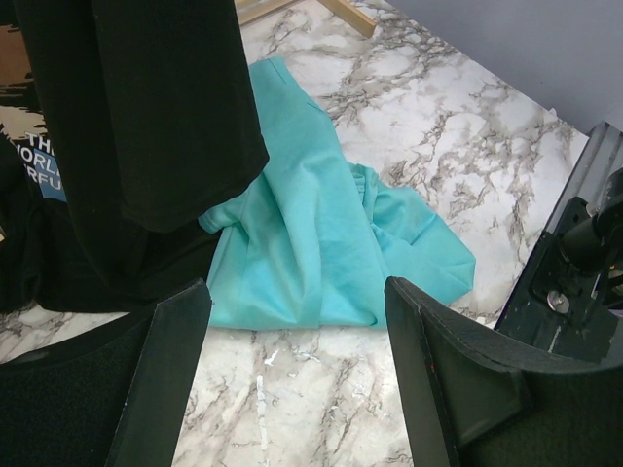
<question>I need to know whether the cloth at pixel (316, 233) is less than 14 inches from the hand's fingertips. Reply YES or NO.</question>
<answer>YES</answer>
